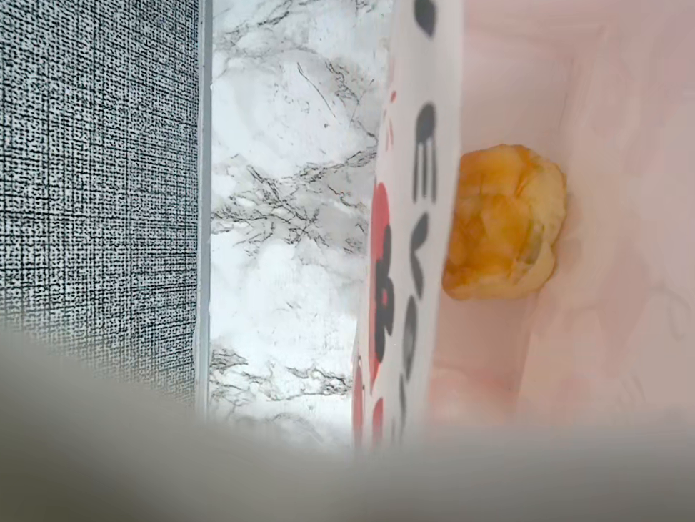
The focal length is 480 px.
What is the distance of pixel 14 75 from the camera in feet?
1.133

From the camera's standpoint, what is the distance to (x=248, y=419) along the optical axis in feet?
1.303

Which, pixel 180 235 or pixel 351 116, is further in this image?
pixel 180 235

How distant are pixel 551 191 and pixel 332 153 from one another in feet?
0.733

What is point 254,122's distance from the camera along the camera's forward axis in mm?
383

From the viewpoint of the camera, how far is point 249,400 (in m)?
0.397

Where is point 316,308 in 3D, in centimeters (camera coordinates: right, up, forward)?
(-2.1, -3.4, 36.6)

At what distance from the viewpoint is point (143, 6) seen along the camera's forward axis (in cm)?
42.4

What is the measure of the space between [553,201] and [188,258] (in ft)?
1.309

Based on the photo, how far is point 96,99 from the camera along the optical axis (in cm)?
39.6

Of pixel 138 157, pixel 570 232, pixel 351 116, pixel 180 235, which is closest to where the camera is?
pixel 570 232

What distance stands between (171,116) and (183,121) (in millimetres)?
14

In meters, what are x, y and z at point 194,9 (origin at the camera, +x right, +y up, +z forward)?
(-0.143, 0.223, 0.470)

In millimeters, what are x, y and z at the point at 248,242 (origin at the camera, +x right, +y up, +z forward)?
(-78, 14, 392)

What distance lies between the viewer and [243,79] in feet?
1.265

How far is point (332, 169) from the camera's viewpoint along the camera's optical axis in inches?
13.97

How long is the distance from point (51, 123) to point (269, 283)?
19.1 centimetres

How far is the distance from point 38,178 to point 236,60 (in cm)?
16.6

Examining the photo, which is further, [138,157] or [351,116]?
[138,157]

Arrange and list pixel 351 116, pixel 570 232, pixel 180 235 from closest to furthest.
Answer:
pixel 570 232 → pixel 351 116 → pixel 180 235

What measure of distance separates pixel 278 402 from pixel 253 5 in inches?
11.46

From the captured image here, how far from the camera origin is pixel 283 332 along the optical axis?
0.380m

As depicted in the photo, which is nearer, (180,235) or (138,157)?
(138,157)
